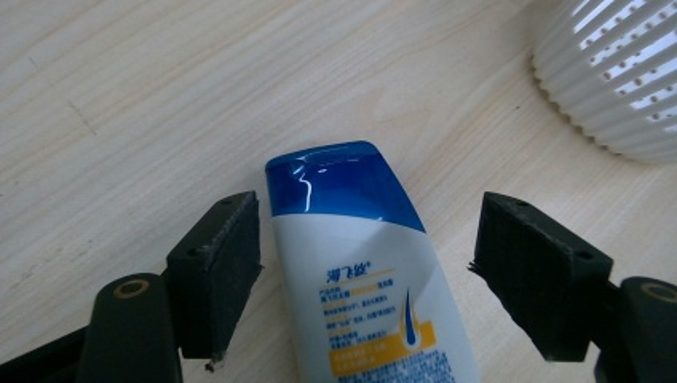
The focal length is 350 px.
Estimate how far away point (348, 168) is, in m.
0.115
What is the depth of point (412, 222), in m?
0.117
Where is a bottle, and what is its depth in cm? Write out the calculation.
Position in the image: (352, 240)
Edge pixels: (286, 284), (437, 257)
Size in pixels = sqrt((437 - 286)^2 + (284 - 257)^2) = 153 px
Physical size: about 5.1 cm
Distance = focal length * physical size / size in pixels = 350 * 5.1 / 153 = 11.7 cm
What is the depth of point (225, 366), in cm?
13.2
